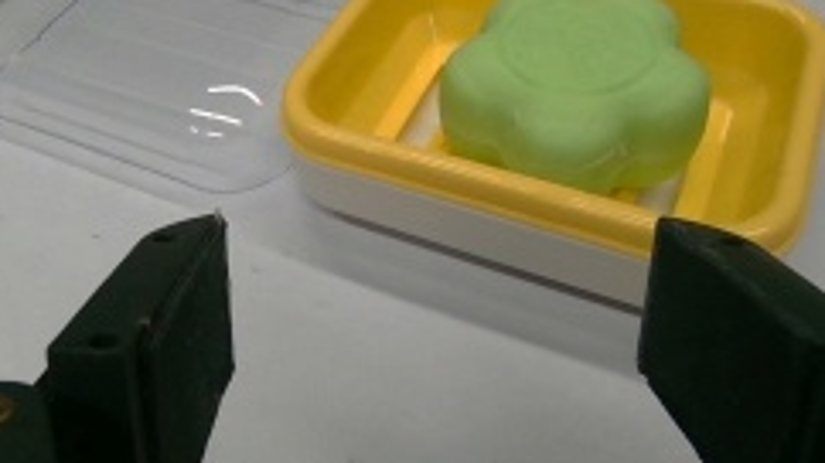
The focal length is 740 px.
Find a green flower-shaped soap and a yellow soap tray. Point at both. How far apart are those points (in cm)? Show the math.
Green flower-shaped soap: pixel (574, 86), depth: about 17.1 cm
Yellow soap tray: pixel (383, 175), depth: about 18.3 cm
Offset across the image: about 4.8 cm
Depth offset = 18.3 - 17.1 = 1.2 cm
Distance = sqrt(offset across the image^2 + depth offset^2) = sqrt(4.8^2 + 1.2^2) = 4.9 cm
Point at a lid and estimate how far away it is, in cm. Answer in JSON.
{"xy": [131, 56], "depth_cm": 27.3}
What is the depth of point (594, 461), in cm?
16.5
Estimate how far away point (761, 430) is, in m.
0.074
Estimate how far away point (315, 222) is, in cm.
21.5
